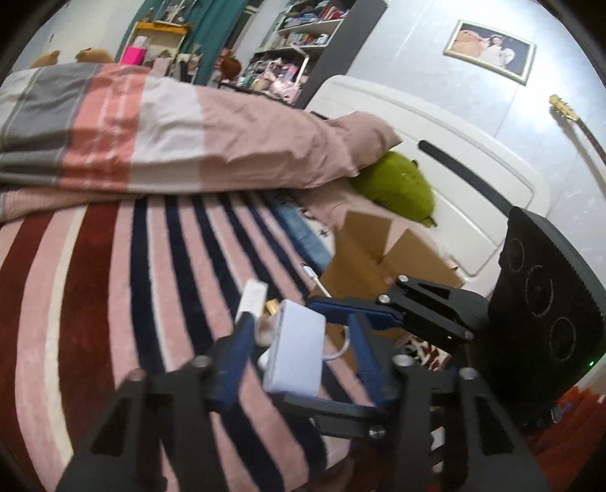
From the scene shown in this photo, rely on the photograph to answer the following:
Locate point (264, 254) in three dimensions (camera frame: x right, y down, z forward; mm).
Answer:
(-72, -3, 450)

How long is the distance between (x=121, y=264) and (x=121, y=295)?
2.33 inches

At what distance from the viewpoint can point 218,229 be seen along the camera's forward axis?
0.45 metres

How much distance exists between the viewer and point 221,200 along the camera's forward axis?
539 mm

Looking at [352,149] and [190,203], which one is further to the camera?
[352,149]

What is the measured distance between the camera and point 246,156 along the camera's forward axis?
19.33 inches

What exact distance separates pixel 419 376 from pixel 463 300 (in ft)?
0.31

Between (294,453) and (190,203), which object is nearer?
(294,453)

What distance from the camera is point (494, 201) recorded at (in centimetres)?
61.2

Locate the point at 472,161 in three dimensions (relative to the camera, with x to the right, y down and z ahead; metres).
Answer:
(0.665, -0.370, 0.666)

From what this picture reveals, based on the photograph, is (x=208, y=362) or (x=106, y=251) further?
(x=106, y=251)

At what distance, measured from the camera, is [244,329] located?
107 mm

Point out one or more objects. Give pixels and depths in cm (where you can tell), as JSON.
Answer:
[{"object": "open cardboard box", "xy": [379, 246], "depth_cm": 40.5}, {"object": "folded duvet", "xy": [151, 132], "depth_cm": 35.5}, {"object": "white headboard", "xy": [454, 159], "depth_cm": 72.2}, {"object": "white adapter block", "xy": [295, 352], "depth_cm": 11.7}, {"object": "green plush", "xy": [394, 189], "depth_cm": 73.0}, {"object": "striped blanket", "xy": [94, 284]}]

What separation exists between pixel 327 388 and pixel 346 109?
4.397 feet

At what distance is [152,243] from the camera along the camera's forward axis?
332mm

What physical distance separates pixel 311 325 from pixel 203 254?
0.982 ft

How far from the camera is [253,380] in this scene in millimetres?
245

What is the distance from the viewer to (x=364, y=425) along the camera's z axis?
0.08 metres
